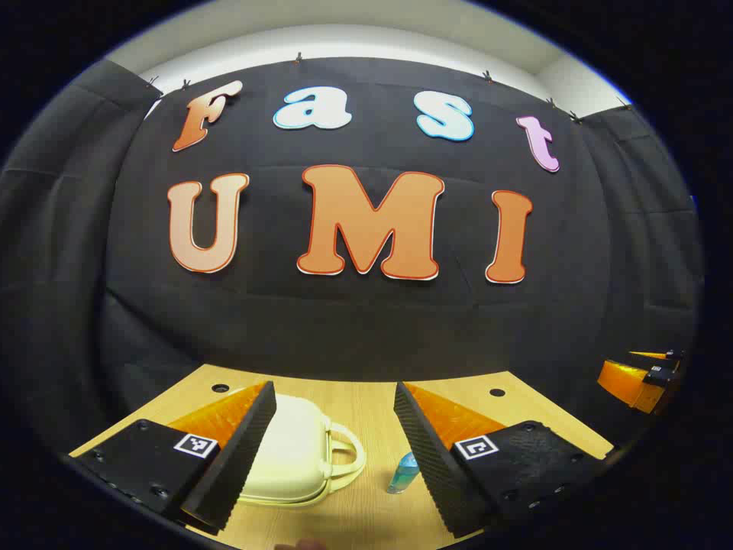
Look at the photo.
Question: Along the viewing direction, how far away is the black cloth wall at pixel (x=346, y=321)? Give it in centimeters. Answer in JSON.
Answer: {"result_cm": 68}

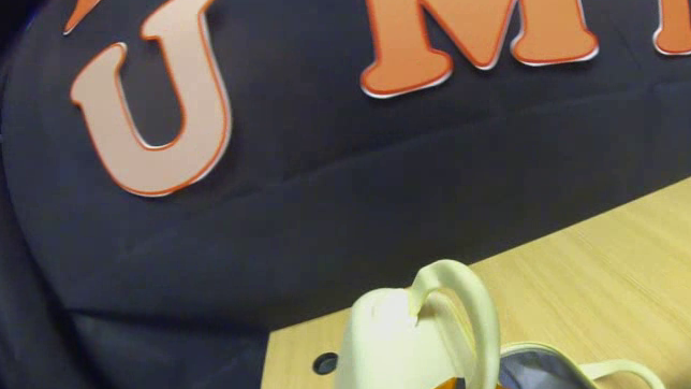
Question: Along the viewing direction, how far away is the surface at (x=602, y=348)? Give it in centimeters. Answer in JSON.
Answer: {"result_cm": 33}

